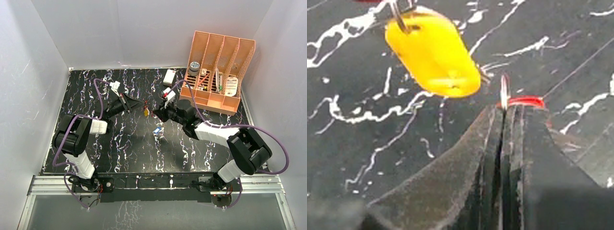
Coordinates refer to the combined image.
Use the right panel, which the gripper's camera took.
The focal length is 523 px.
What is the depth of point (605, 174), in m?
0.273
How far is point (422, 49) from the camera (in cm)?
15.3
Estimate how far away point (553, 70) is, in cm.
30.3
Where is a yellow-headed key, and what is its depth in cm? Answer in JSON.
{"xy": [434, 55], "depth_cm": 15.5}
